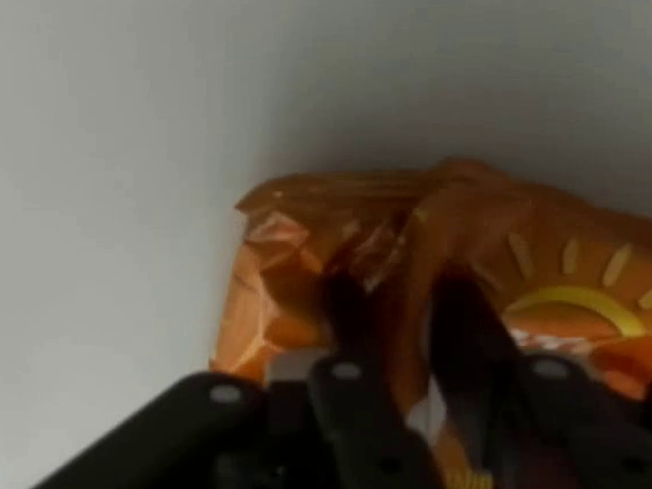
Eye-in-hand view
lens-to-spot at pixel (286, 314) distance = 15.7cm
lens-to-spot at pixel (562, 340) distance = 16.8cm
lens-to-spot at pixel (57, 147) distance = 17.0cm
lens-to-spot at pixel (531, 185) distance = 18.1cm
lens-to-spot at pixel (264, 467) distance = 11.9cm
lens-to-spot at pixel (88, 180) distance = 17.5cm
